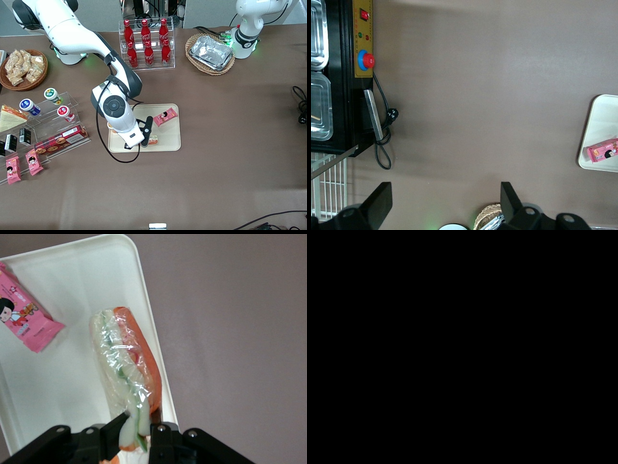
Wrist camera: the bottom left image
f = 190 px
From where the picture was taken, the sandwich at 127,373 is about 14.1 centimeters away.
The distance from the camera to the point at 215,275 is 28.5 centimeters.
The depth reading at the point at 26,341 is 25.2 centimeters.
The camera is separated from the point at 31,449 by 8.8 centimeters.
